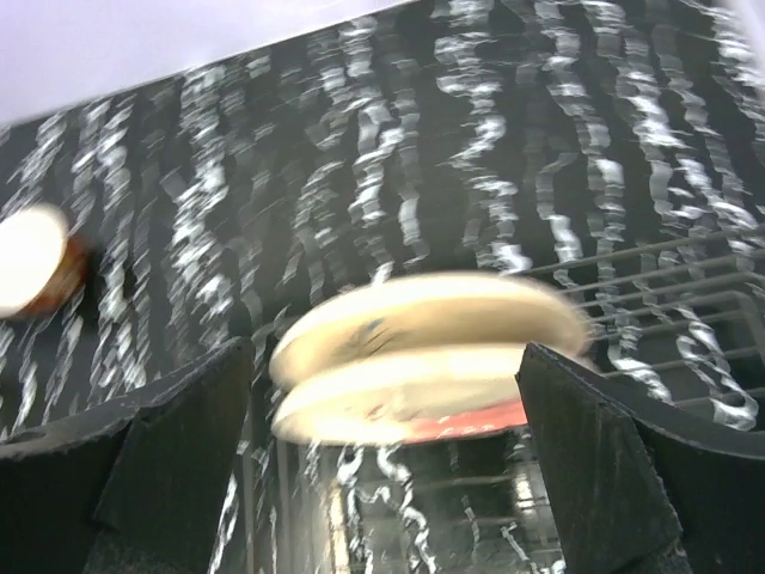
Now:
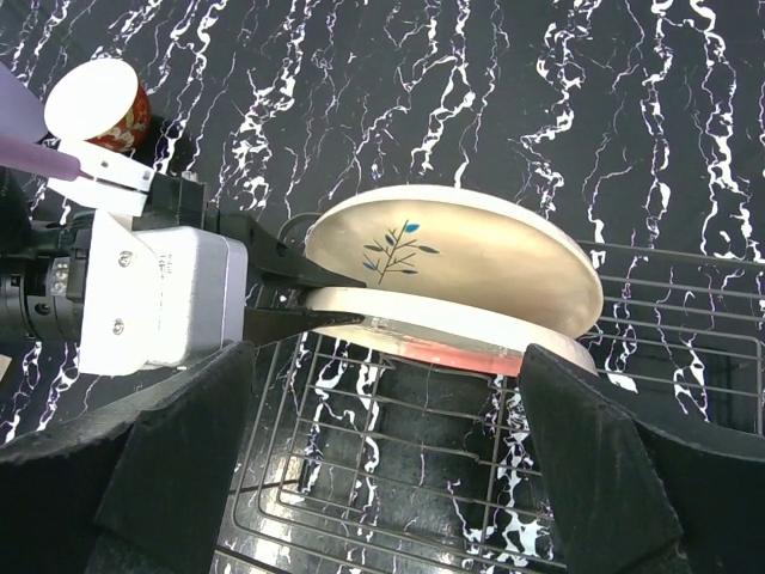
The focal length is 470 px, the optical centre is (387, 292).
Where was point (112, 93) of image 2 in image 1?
[33, 251]
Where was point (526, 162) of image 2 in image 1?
[462, 181]
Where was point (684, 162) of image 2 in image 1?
[611, 132]
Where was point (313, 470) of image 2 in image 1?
[365, 566]
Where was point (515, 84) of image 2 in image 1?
[425, 109]
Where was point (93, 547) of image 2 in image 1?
on the gripper
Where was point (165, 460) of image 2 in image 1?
on the gripper
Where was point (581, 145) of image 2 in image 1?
[509, 147]
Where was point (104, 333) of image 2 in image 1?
out of view
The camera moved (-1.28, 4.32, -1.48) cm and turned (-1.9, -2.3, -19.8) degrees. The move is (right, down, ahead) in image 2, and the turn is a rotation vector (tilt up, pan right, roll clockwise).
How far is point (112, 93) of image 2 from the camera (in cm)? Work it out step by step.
Same point in image 1: (33, 251)
Lens distortion: small
Without the rotation = (33, 251) rotated by (1.9, 2.3, 19.8) degrees = (95, 125)
Parallax in y = 125 - 93 = 32 px
Pixels from centre = 125 - 292 = -167 px
Depth = (focal length * move down - pixels from centre * move ahead) / parallax = (470 * 4.32 - (-167) * (-1.48)) / 32 = (2030.4 - 247.16) / 32 = 1783.24 / 32 = 55.7 cm
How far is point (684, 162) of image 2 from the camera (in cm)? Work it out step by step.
Same point in image 1: (611, 132)
Lens distortion: small
Without the rotation = (611, 132) rotated by (1.9, 2.3, 19.8) degrees = (682, 203)
Parallax in y = 203 - 162 = 41 px
Pixels from centre = 203 - 292 = -89 px
Depth = (focal length * move down - pixels from centre * move ahead) / parallax = (470 * 4.32 - (-89) * (-1.48)) / 41 = (2030.4 - 131.72) / 41 = 1898.68 / 41 = 46.3 cm
